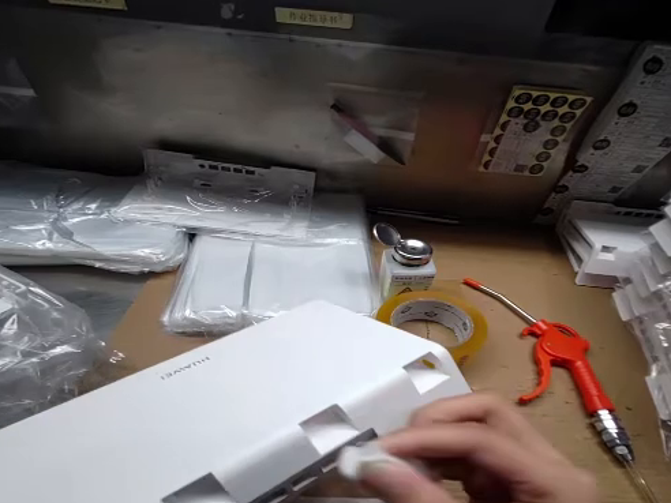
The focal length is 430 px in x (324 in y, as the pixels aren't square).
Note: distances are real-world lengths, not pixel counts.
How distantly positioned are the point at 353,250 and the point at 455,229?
207 millimetres

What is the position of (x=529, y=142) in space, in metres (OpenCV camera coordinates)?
(0.252, -0.181, 0.569)

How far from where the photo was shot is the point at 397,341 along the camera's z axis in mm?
235

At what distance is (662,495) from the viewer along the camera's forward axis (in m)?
0.296

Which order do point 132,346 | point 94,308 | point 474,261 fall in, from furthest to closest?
point 474,261 → point 94,308 → point 132,346

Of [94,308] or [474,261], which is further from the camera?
[474,261]

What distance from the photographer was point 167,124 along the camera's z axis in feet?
2.494

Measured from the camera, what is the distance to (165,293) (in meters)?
0.501

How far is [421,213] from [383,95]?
209 mm

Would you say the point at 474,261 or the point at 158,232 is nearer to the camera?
the point at 158,232

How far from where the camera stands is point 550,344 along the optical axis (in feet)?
1.374

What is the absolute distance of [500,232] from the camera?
2.154 feet

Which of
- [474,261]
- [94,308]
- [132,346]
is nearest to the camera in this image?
[132,346]

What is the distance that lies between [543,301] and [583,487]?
1.332ft

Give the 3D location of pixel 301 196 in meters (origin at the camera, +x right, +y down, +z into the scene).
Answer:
(-0.044, -0.097, 0.631)

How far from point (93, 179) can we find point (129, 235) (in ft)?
0.515

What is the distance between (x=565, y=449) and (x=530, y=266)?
0.322 m

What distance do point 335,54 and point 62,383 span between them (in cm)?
79.0

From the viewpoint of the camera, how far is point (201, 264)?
504 mm

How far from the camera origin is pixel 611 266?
50.1 centimetres

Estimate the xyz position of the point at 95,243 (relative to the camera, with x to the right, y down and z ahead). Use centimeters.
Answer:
(-26.4, -0.8, 51.0)

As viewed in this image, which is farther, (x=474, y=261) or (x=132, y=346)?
(x=474, y=261)

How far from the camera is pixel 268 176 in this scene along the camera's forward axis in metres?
0.631
